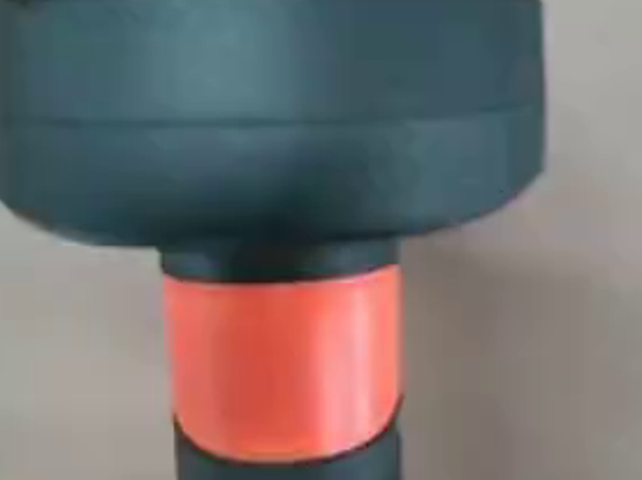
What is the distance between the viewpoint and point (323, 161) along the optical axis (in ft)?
0.250

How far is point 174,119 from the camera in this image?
7.6 cm

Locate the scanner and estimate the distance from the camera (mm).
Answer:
(267, 86), 75 mm

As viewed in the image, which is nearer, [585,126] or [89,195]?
[89,195]

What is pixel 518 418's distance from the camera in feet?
0.874

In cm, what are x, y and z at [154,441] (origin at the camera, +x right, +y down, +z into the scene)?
(-5.1, 6.2, 27.2)

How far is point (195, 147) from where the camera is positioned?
7.6 centimetres

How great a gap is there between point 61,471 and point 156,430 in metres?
0.033

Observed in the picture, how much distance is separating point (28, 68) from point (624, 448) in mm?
233

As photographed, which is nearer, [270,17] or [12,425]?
[270,17]

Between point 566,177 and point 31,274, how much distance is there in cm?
15.9

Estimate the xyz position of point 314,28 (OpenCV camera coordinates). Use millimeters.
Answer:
(0, -17, 75)

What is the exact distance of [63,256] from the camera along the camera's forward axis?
0.269 metres

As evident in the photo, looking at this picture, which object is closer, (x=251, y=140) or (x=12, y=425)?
(x=251, y=140)

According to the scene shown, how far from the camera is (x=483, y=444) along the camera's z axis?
0.879 feet

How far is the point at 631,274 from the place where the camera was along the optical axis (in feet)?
0.856

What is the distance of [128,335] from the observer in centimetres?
27.0
